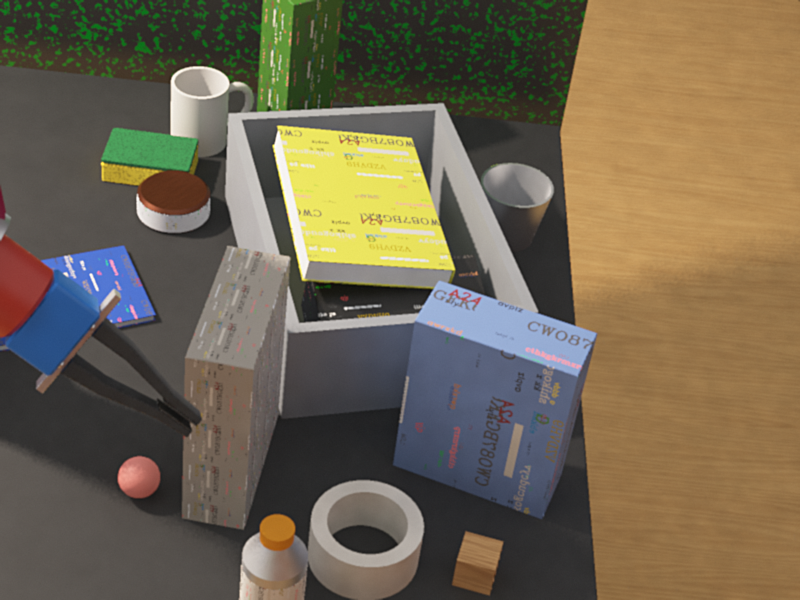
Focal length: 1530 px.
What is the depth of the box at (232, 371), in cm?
145.8
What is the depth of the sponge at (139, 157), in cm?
181.0
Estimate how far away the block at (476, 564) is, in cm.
138.8
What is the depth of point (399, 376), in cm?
157.9
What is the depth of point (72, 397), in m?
1.57
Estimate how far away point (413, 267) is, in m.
1.60
